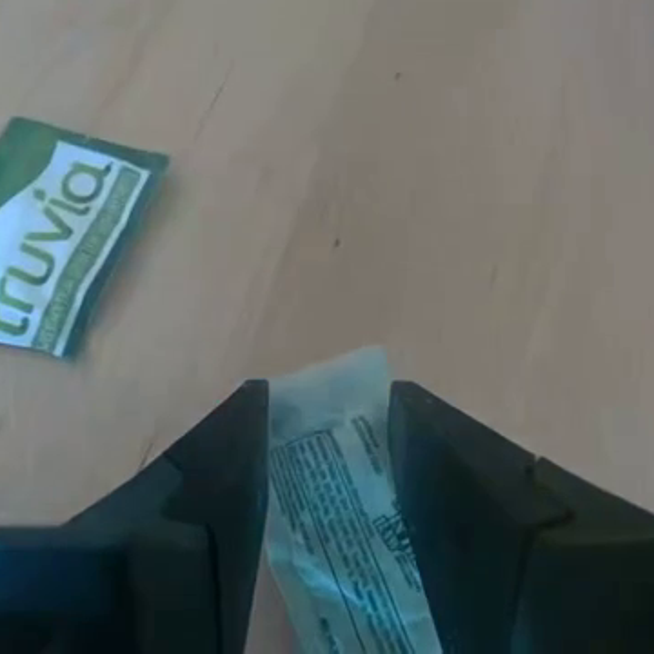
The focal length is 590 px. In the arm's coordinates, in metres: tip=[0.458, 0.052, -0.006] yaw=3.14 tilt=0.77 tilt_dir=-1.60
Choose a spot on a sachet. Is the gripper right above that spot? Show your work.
Sachet: pixel (329, 476)
Spot straight below the gripper: (326, 426)
Error right in the image ≈ 0.000 m
Error up in the image ≈ -0.010 m
Image right, in the arm's axes = (cos(yaw), sin(yaw)) = (cos(3.14), sin(3.14)) = (-1.000, 0.002)
Image up, in the arm's axes = (-sin(yaw), cos(yaw)) = (-0.002, -1.000)
Move = error right · image right + error up · image up = 0.000 · (-1.000, 0.002) + (-0.010) · (-0.002, -1.000) = (0.000, 0.010) m
New position = tip + move = (0.458, 0.052) + (0.000, 0.010) = (0.458, 0.062) m
Distance to move = √(0.000² + 0.010²) = 0.010 m
Lined up (within 0.02 m)? 0.010 < 0.02, so yes
